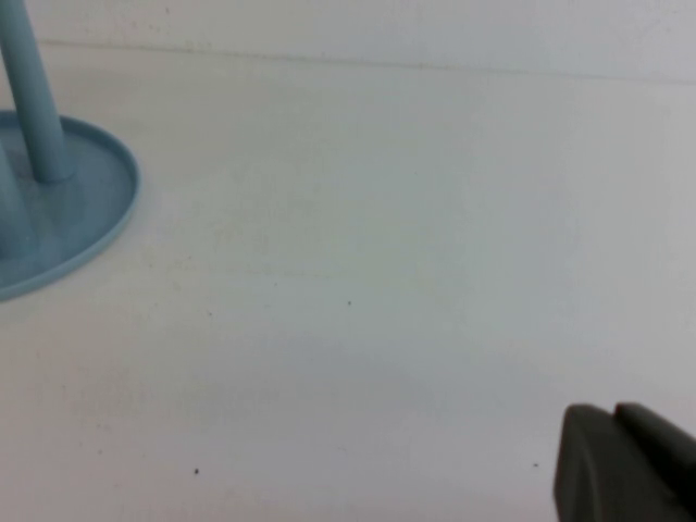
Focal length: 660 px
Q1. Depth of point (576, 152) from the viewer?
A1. 48.3 cm

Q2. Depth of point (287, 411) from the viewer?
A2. 29.7 cm

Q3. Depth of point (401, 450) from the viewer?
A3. 28.6 cm

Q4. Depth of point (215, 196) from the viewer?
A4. 41.4 cm

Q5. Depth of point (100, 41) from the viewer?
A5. 56.8 cm

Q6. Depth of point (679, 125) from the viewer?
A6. 52.5 cm

